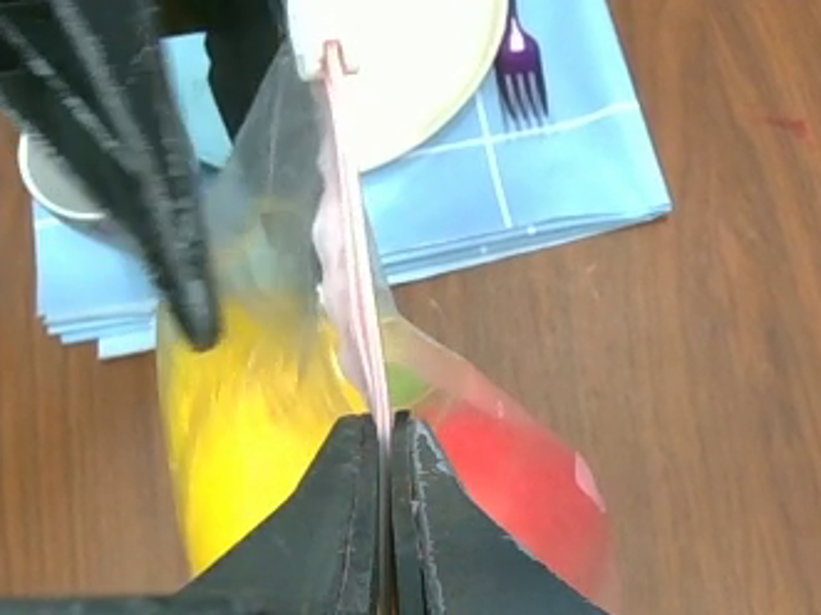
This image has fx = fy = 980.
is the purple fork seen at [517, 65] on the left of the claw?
no
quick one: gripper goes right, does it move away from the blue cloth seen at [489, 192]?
no
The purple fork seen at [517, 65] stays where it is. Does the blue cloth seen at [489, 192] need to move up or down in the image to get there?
up
